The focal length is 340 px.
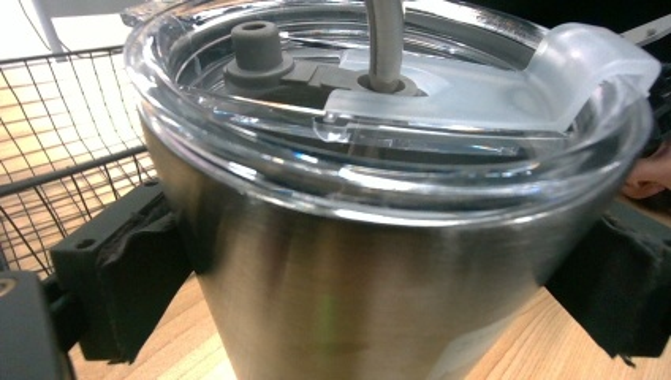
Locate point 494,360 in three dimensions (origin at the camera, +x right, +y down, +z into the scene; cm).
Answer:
(9.3, 9.9, 19.9)

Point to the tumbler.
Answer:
(380, 262)

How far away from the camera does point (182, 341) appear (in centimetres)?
18.5

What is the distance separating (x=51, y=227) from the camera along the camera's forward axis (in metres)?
0.226

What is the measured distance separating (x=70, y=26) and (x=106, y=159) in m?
2.058

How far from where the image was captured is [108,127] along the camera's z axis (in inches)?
12.49

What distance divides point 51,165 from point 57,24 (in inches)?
74.22

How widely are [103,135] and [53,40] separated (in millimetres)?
1628

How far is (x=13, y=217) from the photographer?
0.228 metres

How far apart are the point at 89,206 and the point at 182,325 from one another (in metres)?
0.122

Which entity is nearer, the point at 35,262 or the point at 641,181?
the point at 35,262

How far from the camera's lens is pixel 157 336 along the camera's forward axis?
185 mm

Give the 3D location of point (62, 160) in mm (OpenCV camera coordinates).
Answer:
(-221, -24, 275)

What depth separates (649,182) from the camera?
306 mm

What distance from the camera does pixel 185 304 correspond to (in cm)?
20.0

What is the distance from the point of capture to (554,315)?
0.742 feet
